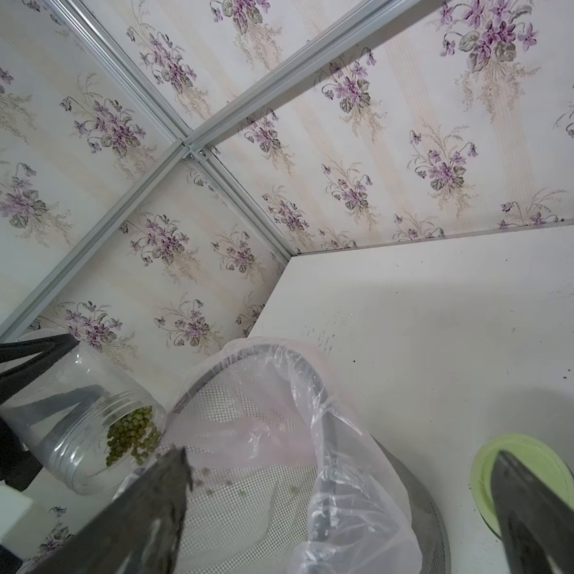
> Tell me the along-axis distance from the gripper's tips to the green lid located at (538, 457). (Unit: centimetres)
~12.5 cm
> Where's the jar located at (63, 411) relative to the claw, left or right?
left
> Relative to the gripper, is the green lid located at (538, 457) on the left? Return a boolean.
false
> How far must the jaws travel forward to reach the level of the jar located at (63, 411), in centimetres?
~9.8 cm
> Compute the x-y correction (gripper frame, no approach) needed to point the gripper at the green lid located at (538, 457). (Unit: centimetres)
17.3 cm to the right, 16.0 cm down
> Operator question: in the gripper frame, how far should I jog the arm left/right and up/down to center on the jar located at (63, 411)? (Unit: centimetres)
19.0 cm to the left, 8.4 cm down
